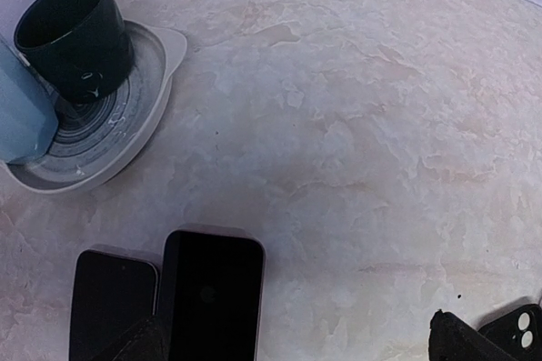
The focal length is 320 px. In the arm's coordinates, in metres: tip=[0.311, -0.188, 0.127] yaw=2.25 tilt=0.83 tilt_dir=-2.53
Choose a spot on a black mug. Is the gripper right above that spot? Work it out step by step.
Black mug: at (71, 36)
Spot straight below the gripper: (283, 316)
Error right in the image ≈ -0.150 m
Error up in the image ≈ 0.171 m
Image right, in the arm's axes = (cos(yaw), sin(yaw)) = (cos(2.25), sin(2.25)) = (-0.628, 0.778)
Image up, in the arm's axes = (-sin(yaw), cos(yaw)) = (-0.778, -0.628)
Move = error right × image right + error up × image up = -0.150 × (-0.628, 0.778) + 0.171 × (-0.778, -0.628) = (-0.039, -0.224) m
New position = tip + move = (0.311, -0.188) + (-0.039, -0.224) = (0.272, -0.412) m
Distance to move = √((-0.039)² + (-0.224)²) = 0.227 m
Lined up (within 0.02 m)? 0.227 ≥ 0.02, so no
